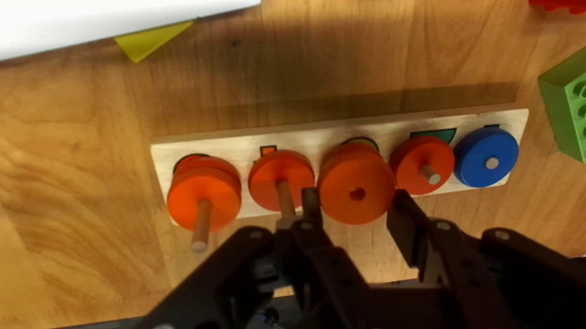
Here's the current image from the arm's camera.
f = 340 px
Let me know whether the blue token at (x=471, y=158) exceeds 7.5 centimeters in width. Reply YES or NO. NO.
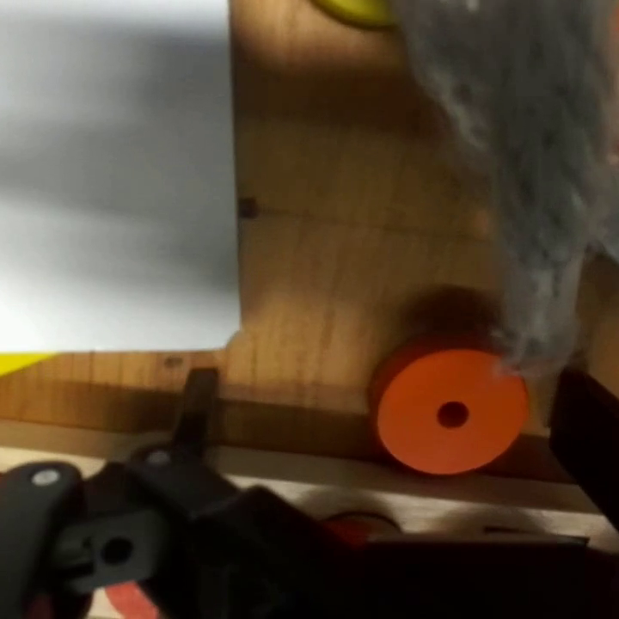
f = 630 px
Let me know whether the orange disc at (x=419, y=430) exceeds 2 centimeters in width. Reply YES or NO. YES.
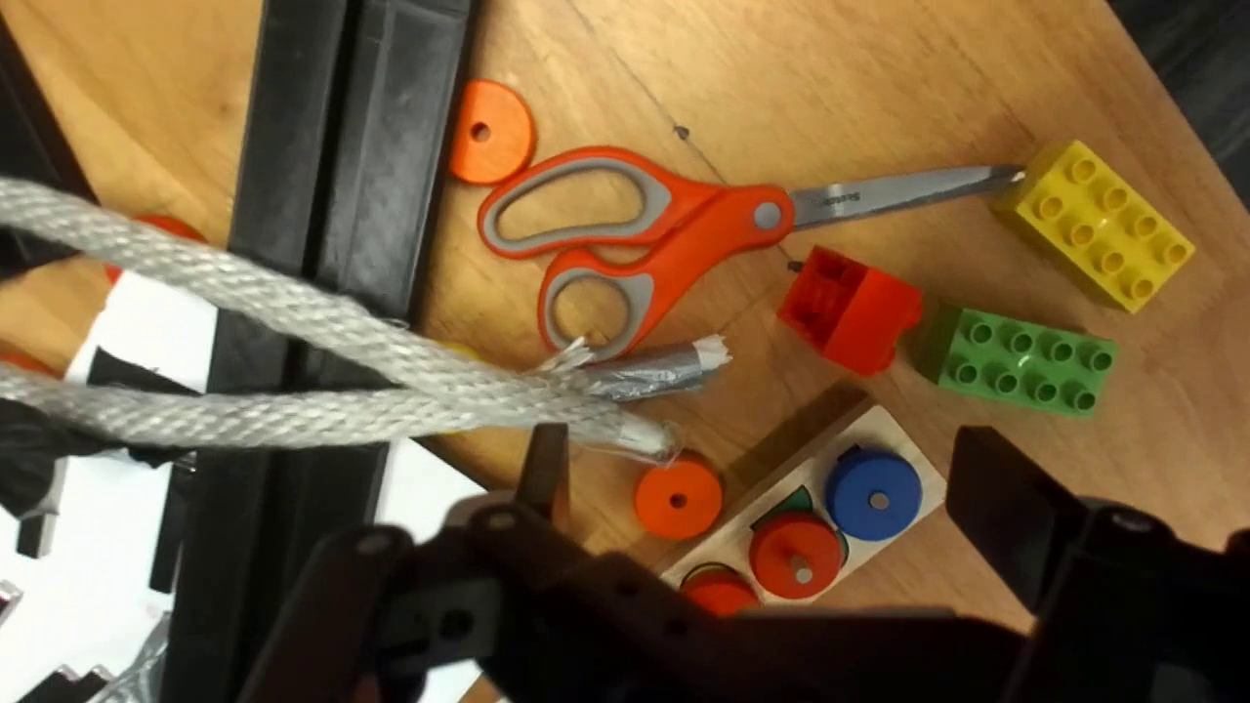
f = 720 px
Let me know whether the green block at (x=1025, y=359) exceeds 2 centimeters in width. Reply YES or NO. YES.
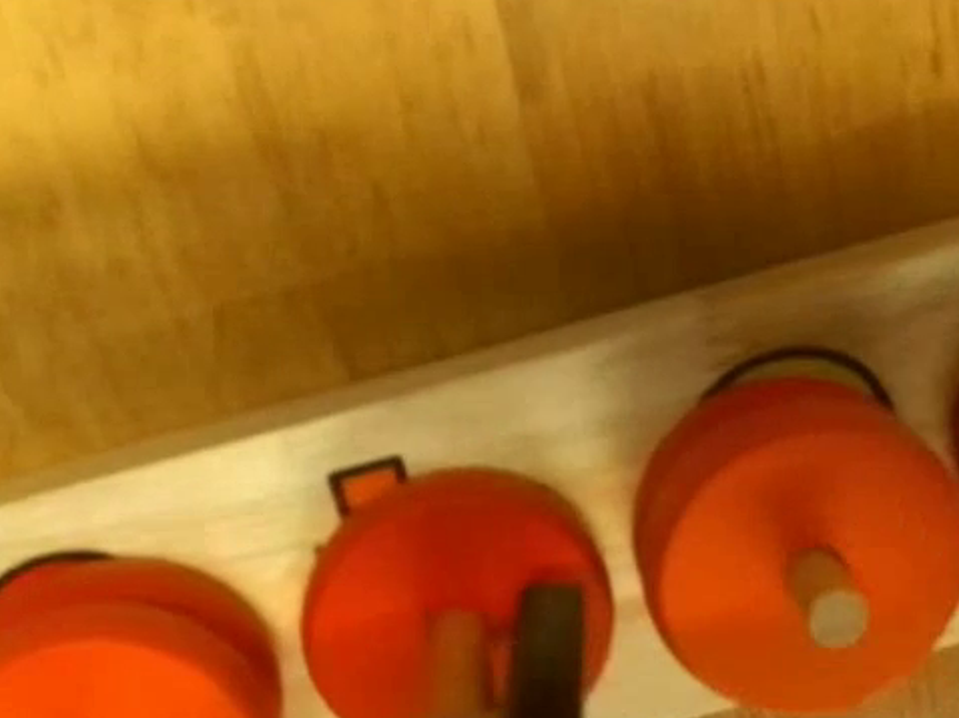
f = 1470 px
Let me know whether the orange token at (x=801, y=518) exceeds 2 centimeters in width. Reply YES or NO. YES.
